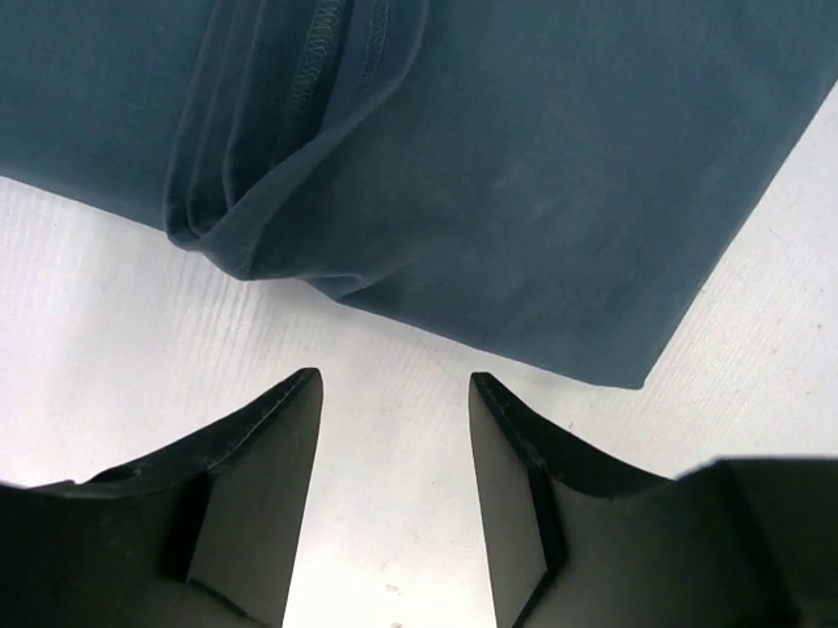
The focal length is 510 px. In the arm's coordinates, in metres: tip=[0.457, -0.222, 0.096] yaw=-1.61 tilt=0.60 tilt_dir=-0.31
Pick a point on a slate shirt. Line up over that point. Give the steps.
Slate shirt: at (521, 179)
Where the gripper would land: (372, 316)
Offset right in the picture: about 0.056 m
Offset up in the picture: about 0.054 m
Picture right, in the arm's axes = (cos(yaw), sin(yaw)) = (cos(-1.61), sin(-1.61)) = (-0.039, -0.999)
Picture up, in the arm's axes = (-sin(yaw), cos(yaw)) = (0.999, -0.039)
Move = offset right * picture right + offset up * picture up = 0.056 * (-0.039, -0.999) + 0.054 * (0.999, -0.039) = (0.052, -0.058) m
New position = tip + move = (0.457, -0.222) + (0.052, -0.058) = (0.509, -0.280) m
Distance to move = sqrt(0.052^2 + (-0.058)^2) = 0.078 m
Lined up before the move (within 0.02 m)? 0.078 >= 0.02, so no
